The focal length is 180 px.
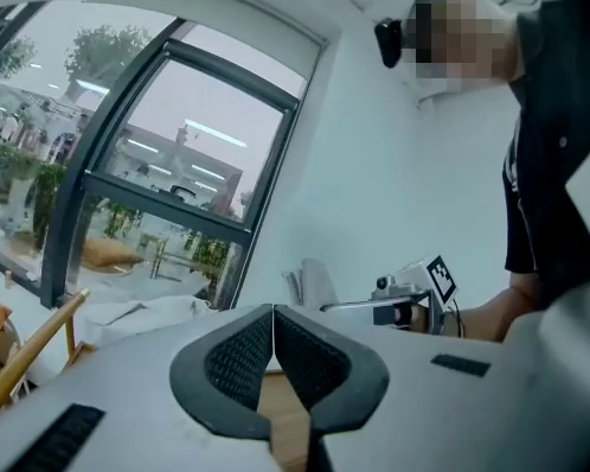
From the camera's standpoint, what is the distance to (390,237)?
100.5cm

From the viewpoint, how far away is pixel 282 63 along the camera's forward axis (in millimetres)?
781

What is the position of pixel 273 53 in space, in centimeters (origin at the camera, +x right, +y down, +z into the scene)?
(-9.0, -106.5, 74.0)

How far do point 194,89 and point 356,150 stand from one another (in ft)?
2.907

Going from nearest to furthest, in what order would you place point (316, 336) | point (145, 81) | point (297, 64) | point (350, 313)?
point (316, 336) → point (350, 313) → point (145, 81) → point (297, 64)

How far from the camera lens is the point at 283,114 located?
905 mm

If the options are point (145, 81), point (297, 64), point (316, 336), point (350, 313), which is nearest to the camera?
point (316, 336)

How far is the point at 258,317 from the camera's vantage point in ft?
0.295

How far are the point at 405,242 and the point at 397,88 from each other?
118.0 cm

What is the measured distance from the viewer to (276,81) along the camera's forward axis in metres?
0.841

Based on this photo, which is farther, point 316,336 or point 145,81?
point 145,81

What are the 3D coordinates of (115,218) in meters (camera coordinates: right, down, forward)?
(-0.852, -0.065, 0.599)

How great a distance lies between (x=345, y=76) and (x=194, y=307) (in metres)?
1.376

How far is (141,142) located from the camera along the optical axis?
0.572m

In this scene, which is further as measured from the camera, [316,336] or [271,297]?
[271,297]

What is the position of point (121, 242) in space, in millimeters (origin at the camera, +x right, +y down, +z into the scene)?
(-837, 52, 632)

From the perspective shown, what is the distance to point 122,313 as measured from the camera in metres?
0.530

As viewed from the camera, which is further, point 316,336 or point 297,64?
point 297,64

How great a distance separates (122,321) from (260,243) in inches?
27.00

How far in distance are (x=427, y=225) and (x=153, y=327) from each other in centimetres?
172.3

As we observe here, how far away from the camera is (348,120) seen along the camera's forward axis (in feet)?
2.557

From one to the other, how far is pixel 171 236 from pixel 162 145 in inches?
17.71

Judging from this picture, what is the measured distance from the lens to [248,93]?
0.787 metres
